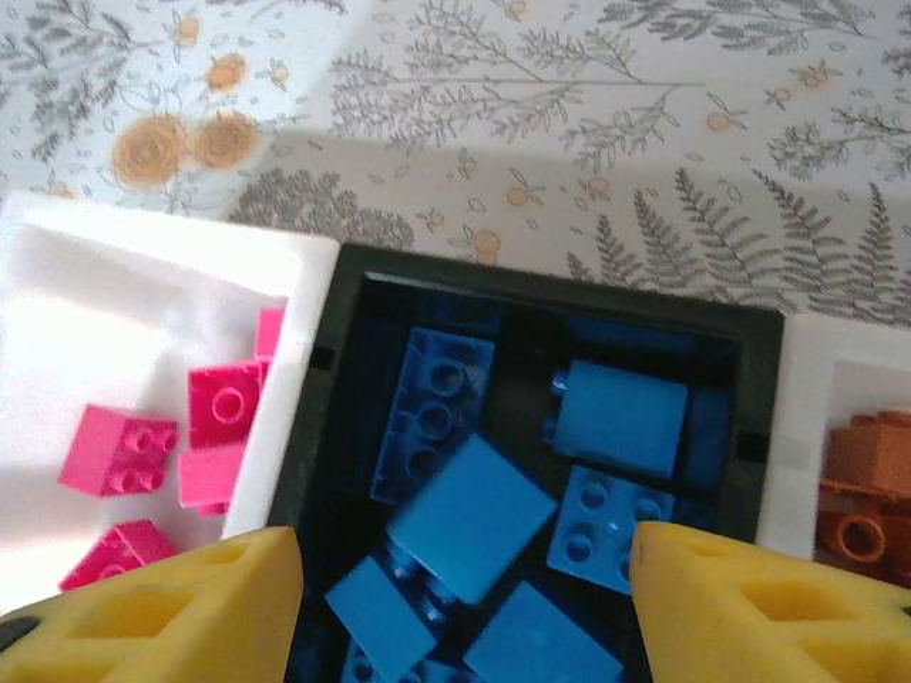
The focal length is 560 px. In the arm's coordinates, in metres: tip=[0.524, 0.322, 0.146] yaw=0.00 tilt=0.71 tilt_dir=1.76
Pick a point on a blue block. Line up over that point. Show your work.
Blue block: pixel (478, 511)
Going straight down, the gripper lands at: (504, 524)
Error right in the image ≈ -0.007 m
Error up in the image ≈ 0.004 m
Image right, in the arm's axes = (cos(yaw), sin(yaw)) = (cos(0.00), sin(0.00)) = (1.000, 0.000)
Image up, in the arm's axes = (-sin(yaw), cos(yaw)) = (0.000, 1.000)
Move = error right · image right + error up · image up = -0.007 · (1.000, 0.000) + 0.004 · (0.000, 1.000) = (-0.007, 0.004) m
Target = tip + move = (0.524, 0.322) + (-0.007, 0.004) = (0.517, 0.326) m
Distance to move = √((-0.007)² + 0.004²) = 0.008 m
Lined up before moving (within 0.02 m)? 0.008 < 0.02, so yes
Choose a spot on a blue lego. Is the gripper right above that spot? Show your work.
Blue lego: pixel (621, 419)
Going straight down, the gripper lands at: (504, 524)
Error right in the image ≈ 0.037 m
Error up in the image ≈ 0.031 m
Image right, in the arm's axes = (cos(yaw), sin(yaw)) = (cos(0.00), sin(0.00)) = (1.000, 0.000)
Image up, in the arm's axes = (-sin(yaw), cos(yaw)) = (0.000, 1.000)
Move = error right · image right + error up · image up = 0.037 · (1.000, 0.000) + 0.031 · (0.000, 1.000) = (0.037, 0.031) m
Target = tip + move = (0.524, 0.322) + (0.037, 0.031) = (0.561, 0.353) m
Distance to move = √(0.037² + 0.031²) = 0.048 m
Lined up (within 0.02 m)? 0.048 ≥ 0.02, so no
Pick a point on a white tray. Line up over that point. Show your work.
White tray: pixel (121, 299)
Going straight down, the gripper lands at: (504, 524)
Error right in the image ≈ -0.154 m
Error up in the image ≈ 0.087 m
Image right, in the arm's axes = (cos(yaw), sin(yaw)) = (cos(0.00), sin(0.00)) = (1.000, 0.000)
Image up, in the arm's axes = (-sin(yaw), cos(yaw)) = (0.000, 1.000)
Move = error right · image right + error up · image up = -0.154 · (1.000, 0.000) + 0.087 · (0.000, 1.000) = (-0.154, 0.087) m
Target = tip + move = (0.524, 0.322) + (-0.154, 0.087) = (0.370, 0.409) m
Distance to move = √((-0.154)² + 0.087²) = 0.177 m
Lined up before moving (within 0.02 m)? 0.177 ≥ 0.02, so no
